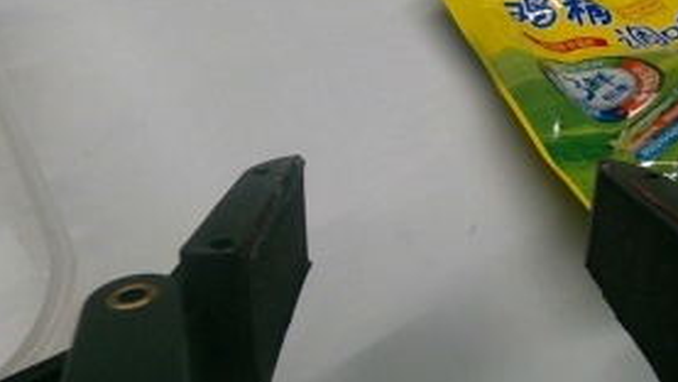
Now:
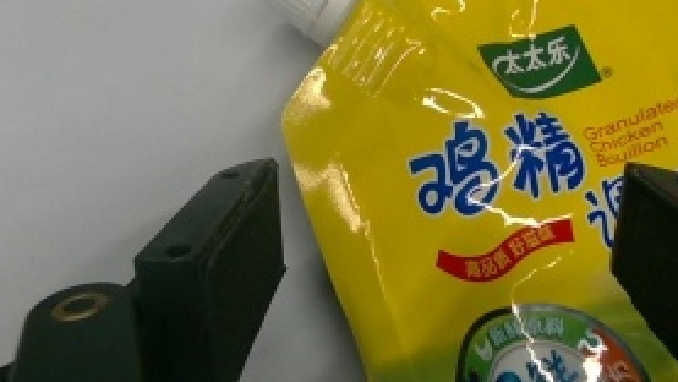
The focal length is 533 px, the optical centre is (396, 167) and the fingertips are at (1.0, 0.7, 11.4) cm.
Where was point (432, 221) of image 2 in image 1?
[518, 25]
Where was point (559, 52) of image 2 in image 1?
out of view
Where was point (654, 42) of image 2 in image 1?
out of view
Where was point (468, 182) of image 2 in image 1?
[538, 14]
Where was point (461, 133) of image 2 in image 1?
out of view
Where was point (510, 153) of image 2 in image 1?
[563, 4]
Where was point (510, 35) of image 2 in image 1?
out of view
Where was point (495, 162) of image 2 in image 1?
[554, 9]
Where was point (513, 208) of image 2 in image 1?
[568, 28]
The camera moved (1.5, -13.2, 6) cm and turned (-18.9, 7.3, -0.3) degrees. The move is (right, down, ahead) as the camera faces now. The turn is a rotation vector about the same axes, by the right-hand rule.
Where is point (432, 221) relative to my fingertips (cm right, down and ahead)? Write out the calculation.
Match in image 1: (518, 25)
Lens distortion: small
Without the rotation = (518, 25) rotated by (18.9, -7.3, 0.3) degrees = (463, -183)
Disparity in y = -183 - 221 = -404 px
Pixels from centre = -183 - 167 = -350 px
Depth = (focal length × move down - pixels from centre × move ahead) / disparity = (533 × (-13.2) - (-350) × 6) / (-404) = (-7035.6 - (-2100)) / (-404) = -4935.6 / (-404) = 12.2 cm
Right of the camera = (x - centre x) × depth / focal length = (432 - 396) × 12.2 / 533 = 0.8 cm
Down from the camera = (y - centre y) × depth / focal length = (221 - 167) × 12.2 / 533 = 1.2 cm
Offset = (right, down, depth) - fingertips = (0.8, 1.2, 12.2) - (1.0, 0.7, 11.4) = (-0.2, 0.5, 0.8) cm
If I closed now, would that point be between the fingertips? maybe
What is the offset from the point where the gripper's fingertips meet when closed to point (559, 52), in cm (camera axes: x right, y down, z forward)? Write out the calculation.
Match in image 1: out of view, so can't triangulate
Depth by eye ≈ 15.1 cm
Right of the camera = (x - centre x) × depth / focal length = (559 - 396) × 15.1 / 533 = 4.6 cm
Down from the camera = (y - centre y) × depth / focal length = (52 - 167) × 15.1 / 533 = -3.3 cm
Offset = (right, down, depth) - fingertips = (4.6, -3.3, 15.1) - (1.0, 0.7, 11.4) = (3.6, -4.0, 3.7) cm
If I closed now, would that point be between the fingertips? no
